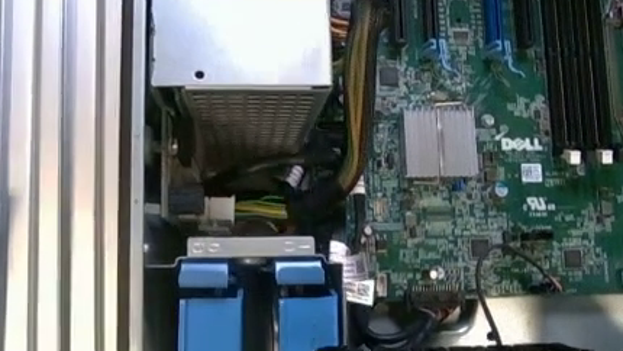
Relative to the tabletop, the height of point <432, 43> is 3 centimetres.
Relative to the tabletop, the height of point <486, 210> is 2 centimetres.
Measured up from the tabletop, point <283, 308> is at 16 centimetres.
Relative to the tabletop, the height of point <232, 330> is 16 centimetres.
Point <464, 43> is 2 centimetres above the tabletop.
